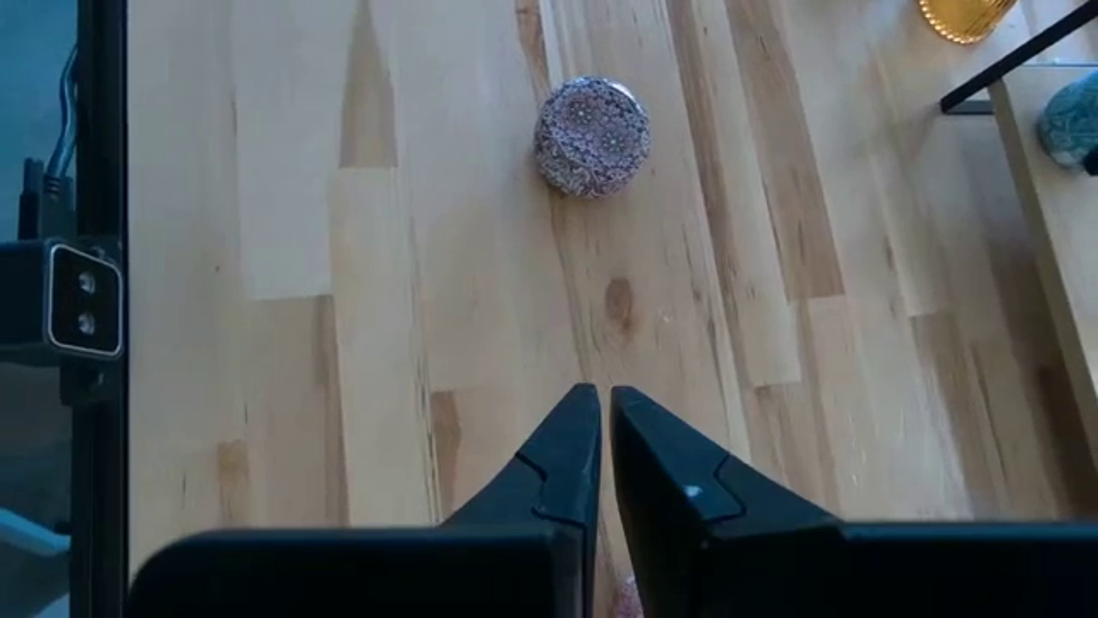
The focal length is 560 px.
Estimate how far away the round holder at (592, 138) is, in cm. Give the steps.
True size: about 6.4 cm
Edge pixels: (591, 78), (591, 196)
Size in pixels = 196 - 78 = 118 px
Depth = focal length * true size / size in pixels = 560 * 6.4 / 118 = 30.4 cm
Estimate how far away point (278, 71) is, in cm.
30.7
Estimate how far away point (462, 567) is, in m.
0.035
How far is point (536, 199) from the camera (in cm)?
32.5
